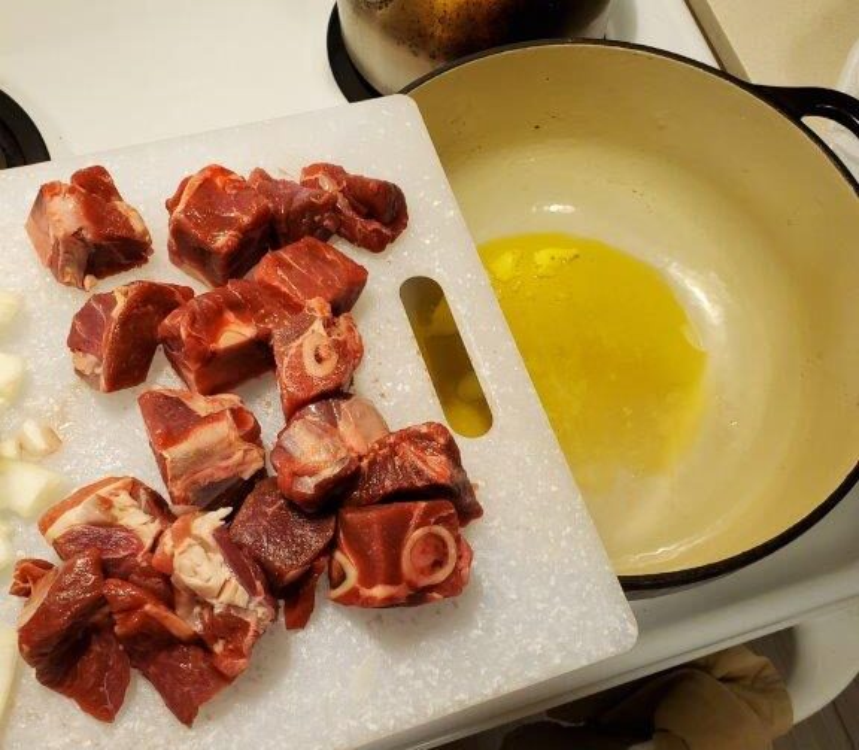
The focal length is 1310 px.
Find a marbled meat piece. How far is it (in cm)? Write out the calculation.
Pixel: (216, 588)
Edges: (185, 515), (246, 665)
Apparent span = √((246 - 185)² + (665 - 515)²) = 162 px
Real span ≈ 6.1 cm
Depth = focal length · real span / apparent span = 1310 · 6.1 / 162 = 49.3 cm
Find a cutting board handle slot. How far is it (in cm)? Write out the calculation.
Pixel: (446, 357)
Edges: (413, 276), (477, 436)
Apparent span = √((477 - 413)² + (436 - 276)²) = 172 px
Real span ≈ 8.2 cm
Depth = focal length · real span / apparent span = 1310 · 8.2 / 172 = 62.5 cm
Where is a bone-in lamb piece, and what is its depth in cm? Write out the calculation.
Pixel: (72, 634)
Edges: (45, 567), (105, 720)
Apparent span = √((105 - 45)² + (720 - 567)²) = 164 px
Real span ≈ 6.1 cm
Depth = focal length · real span / apparent span = 1310 · 6.1 / 164 = 48.7 cm
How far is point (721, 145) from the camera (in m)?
0.707
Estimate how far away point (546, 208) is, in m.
0.756
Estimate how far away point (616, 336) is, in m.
0.711
